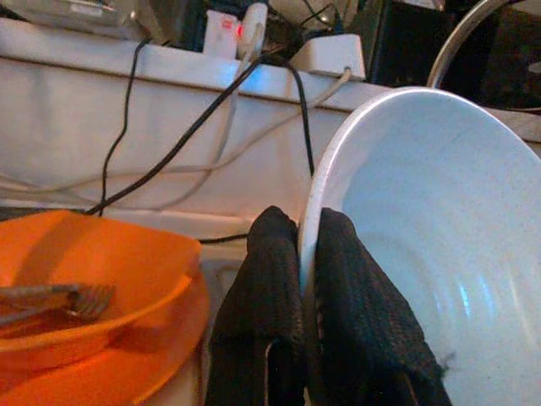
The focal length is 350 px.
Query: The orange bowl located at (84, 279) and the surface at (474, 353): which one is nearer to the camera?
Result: the surface at (474, 353)
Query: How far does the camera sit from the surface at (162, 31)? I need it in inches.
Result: 17.1 inches
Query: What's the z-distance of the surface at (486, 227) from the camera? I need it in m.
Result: 0.165 metres
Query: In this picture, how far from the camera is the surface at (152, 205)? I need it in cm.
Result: 45.4 centimetres
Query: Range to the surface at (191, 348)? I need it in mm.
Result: 248 millimetres
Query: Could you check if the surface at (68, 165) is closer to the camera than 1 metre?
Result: yes
